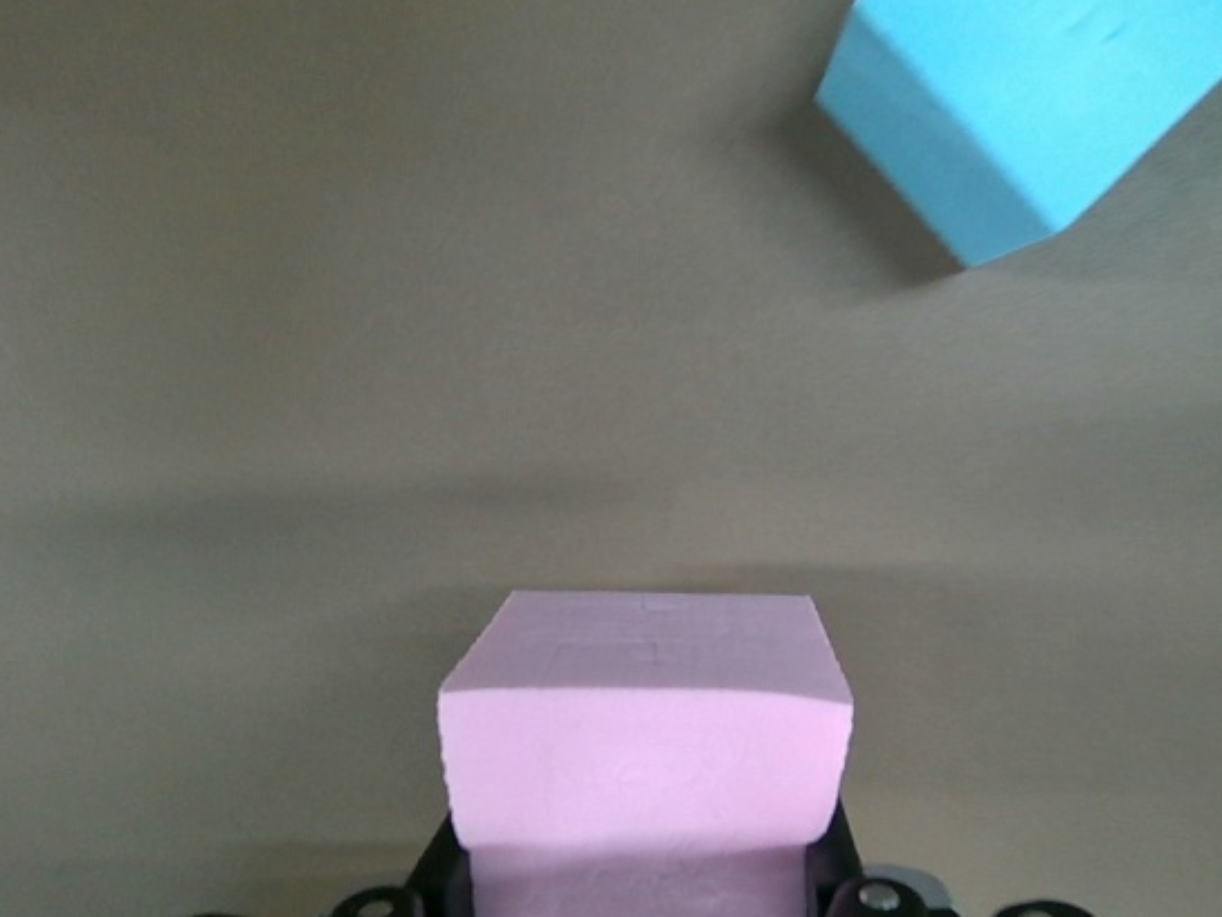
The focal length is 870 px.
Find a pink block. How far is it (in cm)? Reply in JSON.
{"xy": [643, 745], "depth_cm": 12.3}
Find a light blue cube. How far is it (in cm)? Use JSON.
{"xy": [1002, 84], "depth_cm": 16.2}
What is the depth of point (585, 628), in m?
0.149
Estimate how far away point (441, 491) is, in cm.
23.6
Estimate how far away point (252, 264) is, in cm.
22.9
